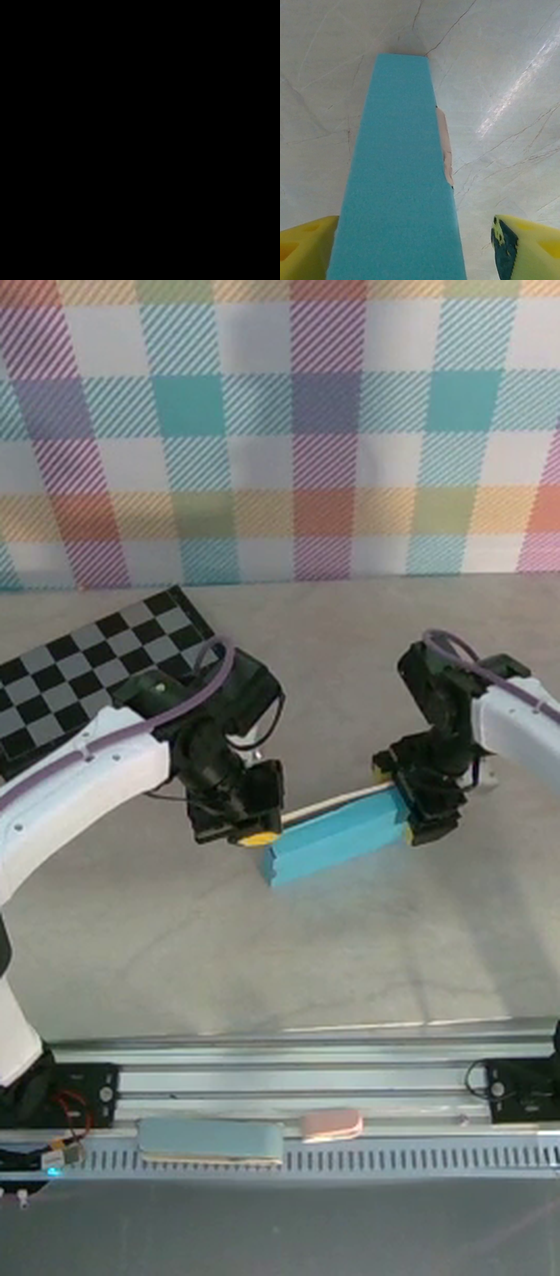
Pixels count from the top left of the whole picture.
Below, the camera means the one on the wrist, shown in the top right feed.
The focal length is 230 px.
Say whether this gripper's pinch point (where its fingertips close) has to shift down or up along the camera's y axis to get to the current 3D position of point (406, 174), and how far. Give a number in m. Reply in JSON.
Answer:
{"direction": "up", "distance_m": 0.024}

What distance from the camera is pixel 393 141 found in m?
0.082

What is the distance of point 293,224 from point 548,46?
12.69 inches

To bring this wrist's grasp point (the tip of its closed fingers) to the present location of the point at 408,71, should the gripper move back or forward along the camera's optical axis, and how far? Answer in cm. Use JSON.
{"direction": "forward", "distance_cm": 2.2}

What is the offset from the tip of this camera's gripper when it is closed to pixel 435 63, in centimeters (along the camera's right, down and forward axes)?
(1.0, -7.9, 3.7)

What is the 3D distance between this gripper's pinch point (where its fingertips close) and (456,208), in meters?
0.144

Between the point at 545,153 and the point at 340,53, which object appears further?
the point at 545,153

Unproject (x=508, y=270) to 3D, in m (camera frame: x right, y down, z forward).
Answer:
(0.031, 0.046, 0.080)

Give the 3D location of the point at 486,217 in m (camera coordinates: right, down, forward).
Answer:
(0.067, 0.079, 0.234)

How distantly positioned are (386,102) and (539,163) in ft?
0.447

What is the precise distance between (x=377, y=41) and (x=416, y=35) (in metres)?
0.022

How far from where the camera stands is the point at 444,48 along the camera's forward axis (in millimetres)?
124

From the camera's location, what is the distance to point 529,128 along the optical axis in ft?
0.509

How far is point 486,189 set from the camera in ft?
0.670

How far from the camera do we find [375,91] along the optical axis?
0.101m

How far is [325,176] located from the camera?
21.1 centimetres

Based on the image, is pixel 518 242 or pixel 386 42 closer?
pixel 518 242

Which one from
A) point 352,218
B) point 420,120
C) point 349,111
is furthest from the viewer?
point 349,111

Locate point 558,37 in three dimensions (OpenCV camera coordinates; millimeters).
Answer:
(69, -52, 116)

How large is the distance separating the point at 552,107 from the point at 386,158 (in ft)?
0.385

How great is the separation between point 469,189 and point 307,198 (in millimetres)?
168

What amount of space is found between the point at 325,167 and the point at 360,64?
0.355 feet

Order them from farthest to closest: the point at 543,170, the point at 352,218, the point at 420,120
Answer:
1. the point at 543,170
2. the point at 420,120
3. the point at 352,218

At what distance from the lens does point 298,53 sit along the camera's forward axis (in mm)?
132

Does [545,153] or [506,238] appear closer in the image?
[506,238]

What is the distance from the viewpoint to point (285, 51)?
132 mm

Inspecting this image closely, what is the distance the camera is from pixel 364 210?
6.4cm
